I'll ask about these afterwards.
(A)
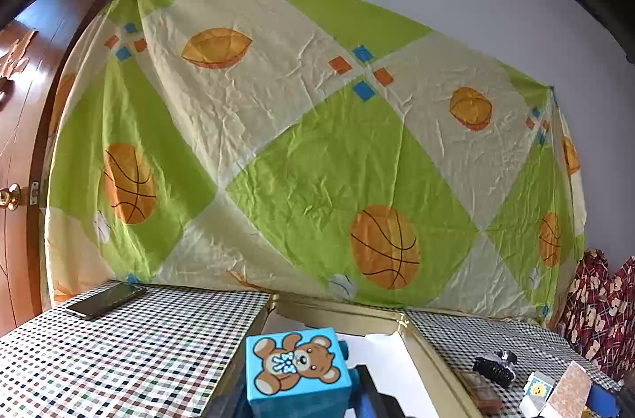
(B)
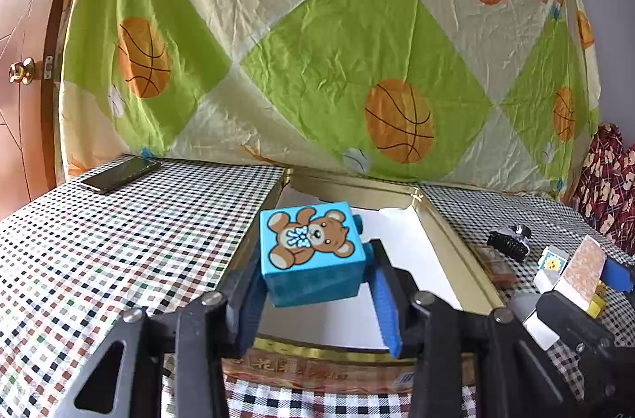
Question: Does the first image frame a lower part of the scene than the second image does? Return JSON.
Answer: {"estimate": "no"}

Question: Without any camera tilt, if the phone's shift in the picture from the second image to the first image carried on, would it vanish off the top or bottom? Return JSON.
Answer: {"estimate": "bottom"}

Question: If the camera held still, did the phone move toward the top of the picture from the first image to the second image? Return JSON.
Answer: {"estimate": "yes"}

